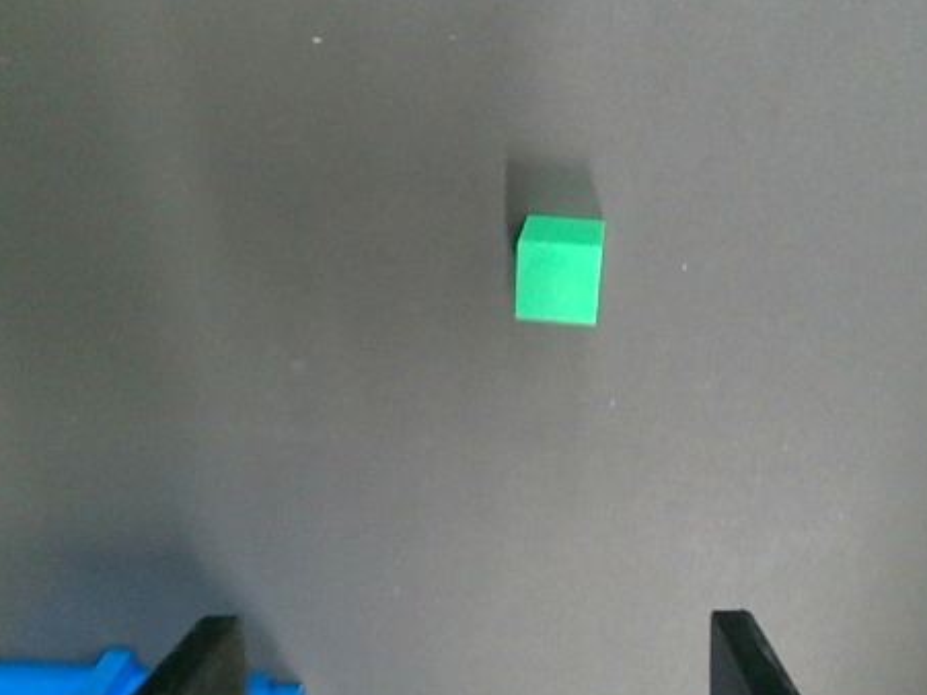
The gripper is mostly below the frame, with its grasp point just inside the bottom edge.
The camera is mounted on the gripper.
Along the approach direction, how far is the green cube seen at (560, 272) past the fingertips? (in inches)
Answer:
about 7.3 inches
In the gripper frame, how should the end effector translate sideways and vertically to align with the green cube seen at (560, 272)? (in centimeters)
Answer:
2.3 centimeters to the right, then 8.6 centimeters up
